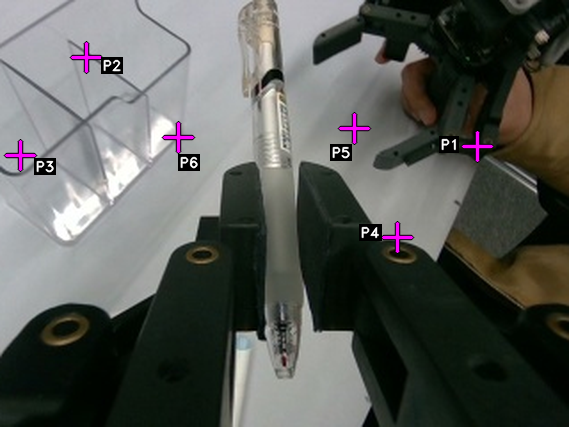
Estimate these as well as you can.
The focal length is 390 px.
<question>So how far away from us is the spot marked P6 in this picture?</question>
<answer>Close to 11.9 in.</answer>
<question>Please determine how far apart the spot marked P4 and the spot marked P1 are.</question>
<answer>Roughly 3.6 in.</answer>
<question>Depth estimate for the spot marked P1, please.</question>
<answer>It's roughly 10.2 in from the lens.</answer>
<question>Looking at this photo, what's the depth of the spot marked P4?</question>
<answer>I'd say 12.6 in.</answer>
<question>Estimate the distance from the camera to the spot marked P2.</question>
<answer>Looks like 8.6 in.</answer>
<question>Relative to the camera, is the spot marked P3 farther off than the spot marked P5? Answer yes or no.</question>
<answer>no</answer>
